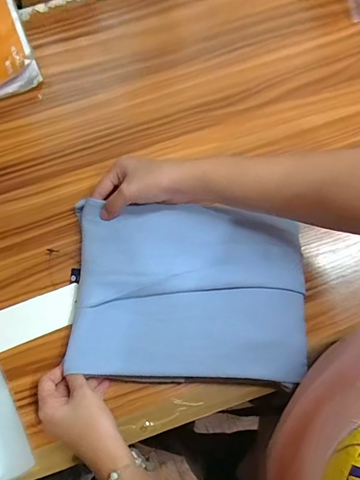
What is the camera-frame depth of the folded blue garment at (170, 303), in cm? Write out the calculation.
Edges: (77, 292), (305, 292)
Physical size parallel to the image plane ≈ 25.8 cm
Size in pixels = 305 - 77 = 228 px
Focal length ≈ 390 px
Distance from the camera = focal length * physical size / size in pixels = 390 * 25.8 / 228 = 44.1 cm
